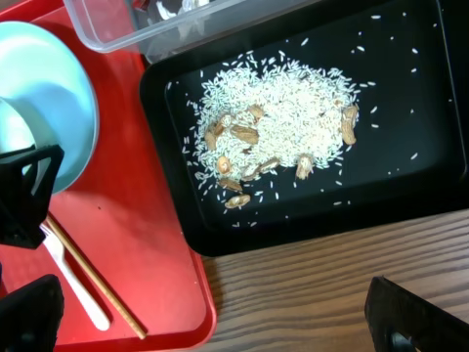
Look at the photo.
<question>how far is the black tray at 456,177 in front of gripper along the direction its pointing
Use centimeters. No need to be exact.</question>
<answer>18 cm</answer>
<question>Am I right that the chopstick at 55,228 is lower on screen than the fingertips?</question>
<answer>No</answer>
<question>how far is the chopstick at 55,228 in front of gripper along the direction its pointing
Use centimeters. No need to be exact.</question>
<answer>24 cm</answer>
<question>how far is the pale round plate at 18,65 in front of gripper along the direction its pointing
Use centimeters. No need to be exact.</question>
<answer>29 cm</answer>
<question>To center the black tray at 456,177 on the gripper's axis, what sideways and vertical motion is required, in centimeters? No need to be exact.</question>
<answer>21 cm right, 5 cm down</answer>
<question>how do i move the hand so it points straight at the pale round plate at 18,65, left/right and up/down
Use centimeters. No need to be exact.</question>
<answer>22 cm left, 4 cm up</answer>
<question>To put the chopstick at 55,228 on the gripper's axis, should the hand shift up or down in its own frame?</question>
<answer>Down</answer>
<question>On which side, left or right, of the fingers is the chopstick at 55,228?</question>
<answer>Left</answer>
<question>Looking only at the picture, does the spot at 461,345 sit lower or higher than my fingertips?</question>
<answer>Lower</answer>
